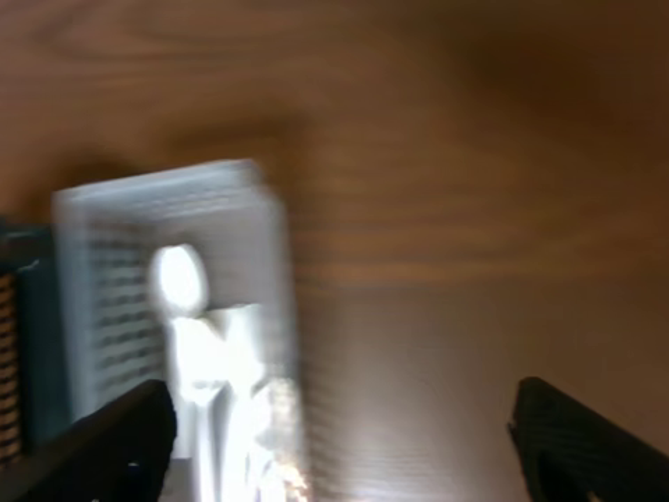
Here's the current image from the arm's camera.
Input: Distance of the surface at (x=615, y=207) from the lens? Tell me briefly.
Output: Depth: 309 mm.
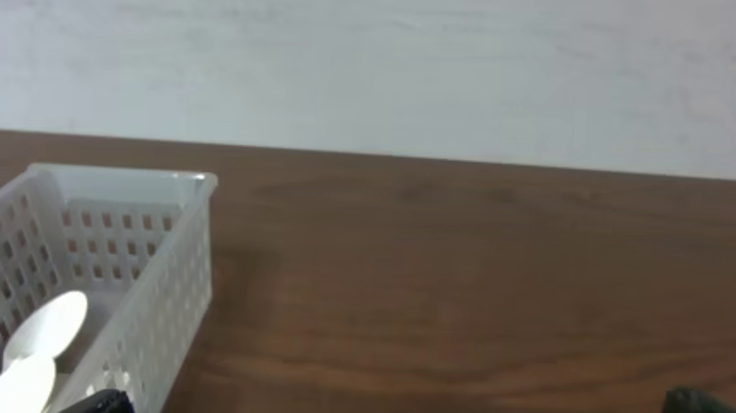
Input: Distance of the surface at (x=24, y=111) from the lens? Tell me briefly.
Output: Depth: 635 mm.
